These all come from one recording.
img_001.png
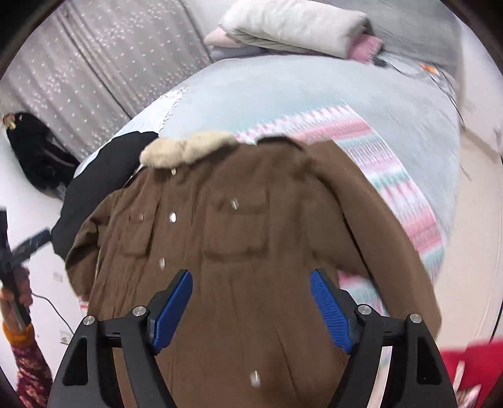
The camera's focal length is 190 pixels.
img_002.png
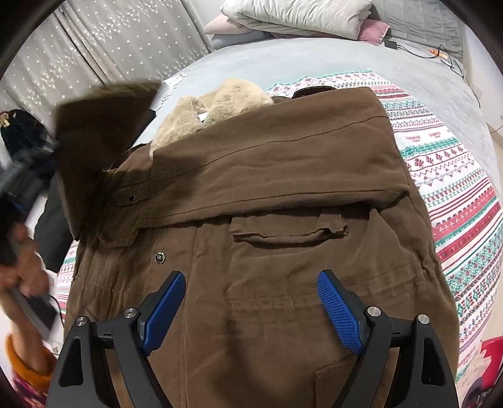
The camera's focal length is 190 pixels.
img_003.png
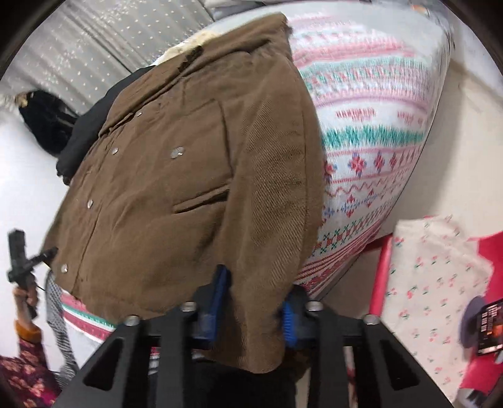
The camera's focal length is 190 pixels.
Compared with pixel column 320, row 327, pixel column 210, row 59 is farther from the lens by 7.5 in.
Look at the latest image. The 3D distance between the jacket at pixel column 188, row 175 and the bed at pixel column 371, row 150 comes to 5.8 in.
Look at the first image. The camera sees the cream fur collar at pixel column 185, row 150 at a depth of 15.8 in.
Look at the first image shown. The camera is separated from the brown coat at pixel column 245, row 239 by 12.4 in.
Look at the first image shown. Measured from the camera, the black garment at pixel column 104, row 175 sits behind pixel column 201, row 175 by 5.7 in.
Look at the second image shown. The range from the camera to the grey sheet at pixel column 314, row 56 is 19.1 in.
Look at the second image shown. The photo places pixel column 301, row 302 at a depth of 6.3 in.
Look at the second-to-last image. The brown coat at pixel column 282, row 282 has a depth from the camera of 6.9 in.
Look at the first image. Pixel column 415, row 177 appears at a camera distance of 11.4 in.
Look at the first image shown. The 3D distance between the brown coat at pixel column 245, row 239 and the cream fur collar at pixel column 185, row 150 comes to 9.6 in.
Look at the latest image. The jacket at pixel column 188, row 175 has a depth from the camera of 6.0 in.
